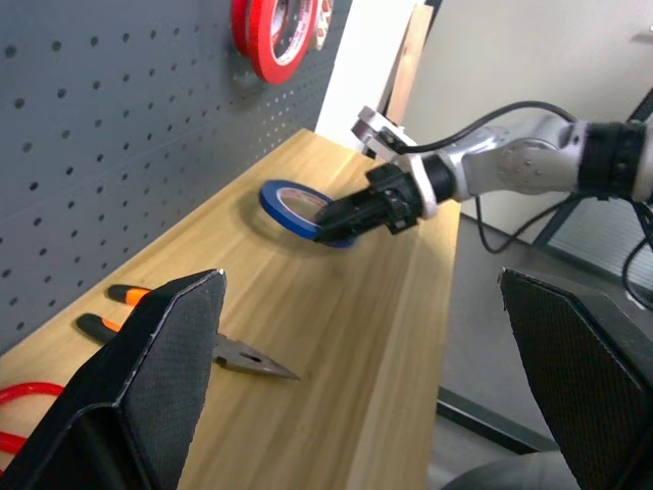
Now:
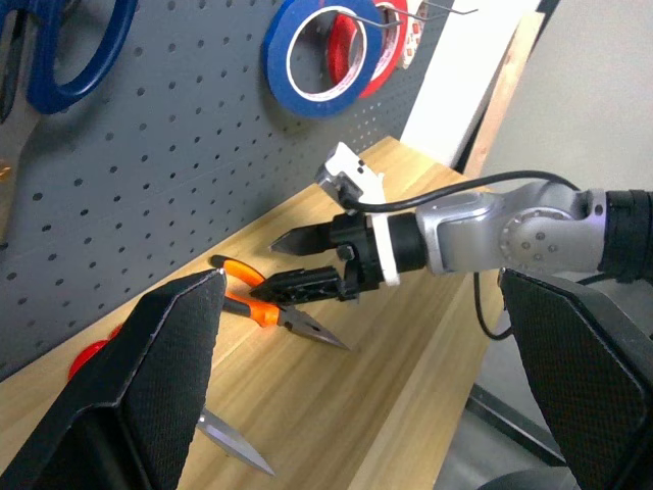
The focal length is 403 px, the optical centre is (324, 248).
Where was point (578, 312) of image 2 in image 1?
on the gripper
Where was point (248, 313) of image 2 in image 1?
hidden
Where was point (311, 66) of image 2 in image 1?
[214, 41]
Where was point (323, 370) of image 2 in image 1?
[272, 408]
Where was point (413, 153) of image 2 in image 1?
[331, 144]
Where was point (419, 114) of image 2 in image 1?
[331, 105]
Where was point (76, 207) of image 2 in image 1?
out of view
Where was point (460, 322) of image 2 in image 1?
[412, 322]
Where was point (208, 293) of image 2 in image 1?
on the gripper
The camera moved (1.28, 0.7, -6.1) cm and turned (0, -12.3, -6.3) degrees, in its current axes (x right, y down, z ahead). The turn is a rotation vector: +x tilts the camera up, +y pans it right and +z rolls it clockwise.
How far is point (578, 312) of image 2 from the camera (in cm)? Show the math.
Match in image 1: it moves with the camera, so can't triangulate
Estimated depth ≈ 7.3 cm
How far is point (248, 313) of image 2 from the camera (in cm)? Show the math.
Match in image 1: hidden, so can't triangulate
Estimated depth ≈ 36.3 cm
